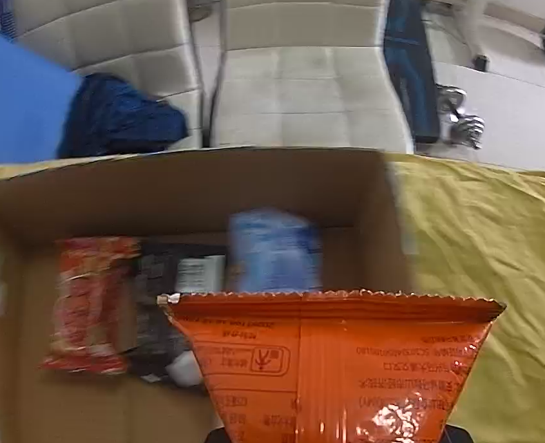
I'd like the distance from the camera to the spot at pixel 325,244. Use mm. Format: JSON
=> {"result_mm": 326}
Locate a blue packet with one point. Format: JSON
=> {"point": [276, 249]}
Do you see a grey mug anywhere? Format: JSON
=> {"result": false}
At which pixel can you see an orange snack bag, and how far away, in mm? Format: JSON
=> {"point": [327, 400], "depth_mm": 72}
Work out how far the yellow cloth near 527,265 is from the camera's viewpoint. Use mm. Format: JSON
=> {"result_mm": 329}
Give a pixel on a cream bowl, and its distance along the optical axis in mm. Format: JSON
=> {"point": null, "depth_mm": null}
What distance is the black packet from the camera at? Use mm. Format: JSON
=> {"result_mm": 279}
